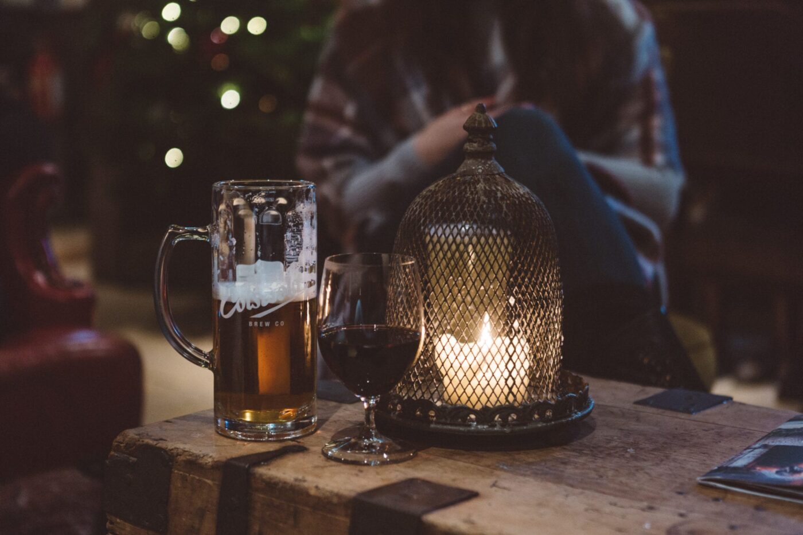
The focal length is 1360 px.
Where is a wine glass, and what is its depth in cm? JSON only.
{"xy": [369, 342], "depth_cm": 97.4}
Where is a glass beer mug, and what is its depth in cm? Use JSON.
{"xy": [255, 306], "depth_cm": 101.7}
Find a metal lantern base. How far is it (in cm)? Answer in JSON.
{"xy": [489, 420], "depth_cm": 103.0}
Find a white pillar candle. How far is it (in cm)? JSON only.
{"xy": [483, 368], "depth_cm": 105.0}
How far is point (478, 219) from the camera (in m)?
1.06
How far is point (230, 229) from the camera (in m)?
1.03
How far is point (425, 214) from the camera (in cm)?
108.2
